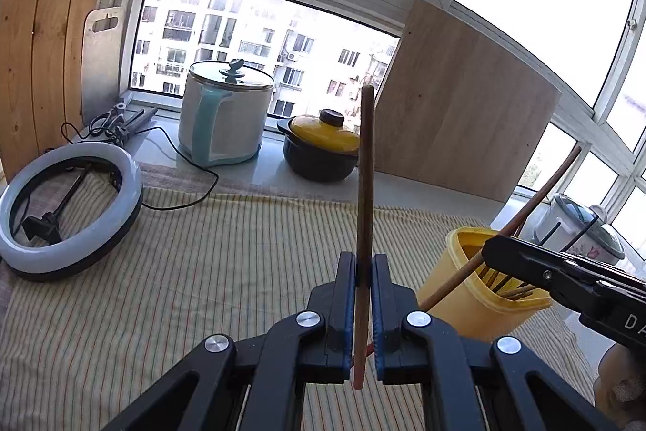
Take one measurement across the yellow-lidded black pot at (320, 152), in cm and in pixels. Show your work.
Physical size ≈ 13.1 cm
Edges: (314, 117), (330, 182)
Apparent size = √((330 − 314)² + (182 − 117)²) = 67 px
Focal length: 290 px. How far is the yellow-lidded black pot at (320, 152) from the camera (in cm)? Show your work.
Distance from the camera = focal length × physical size / apparent size = 290 × 13.1 / 67 = 56.7 cm
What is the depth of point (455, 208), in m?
0.711
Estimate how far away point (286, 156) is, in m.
0.567
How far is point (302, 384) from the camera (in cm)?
6.5
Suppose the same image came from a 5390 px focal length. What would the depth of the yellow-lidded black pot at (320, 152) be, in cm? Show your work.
Distance from the camera = focal length × physical size / apparent size = 5390 × 13.1 / 67 = 1053.9 cm
